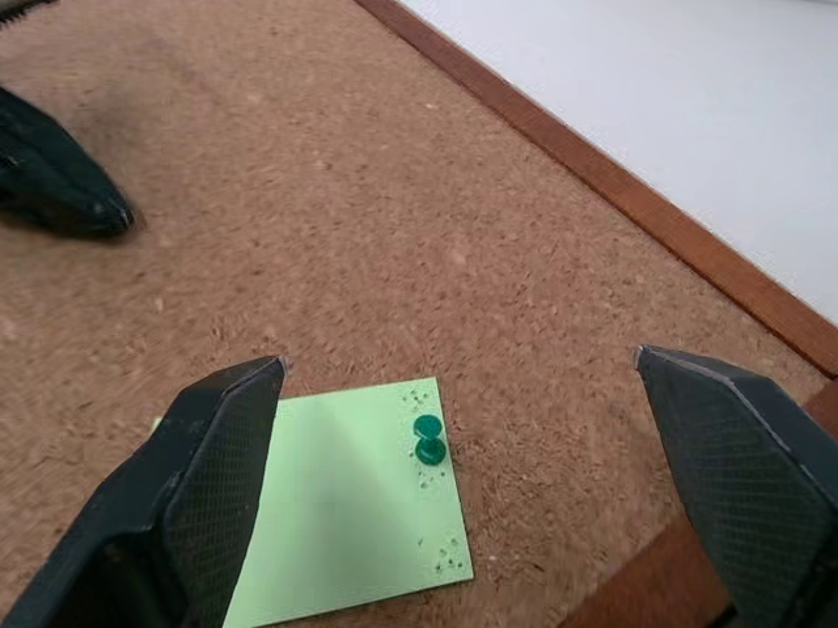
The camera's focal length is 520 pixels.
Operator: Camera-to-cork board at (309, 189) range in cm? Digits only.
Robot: 18.4
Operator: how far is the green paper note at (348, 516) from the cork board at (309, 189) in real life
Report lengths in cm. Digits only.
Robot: 11.4
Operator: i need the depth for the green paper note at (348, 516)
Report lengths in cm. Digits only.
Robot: 12.0
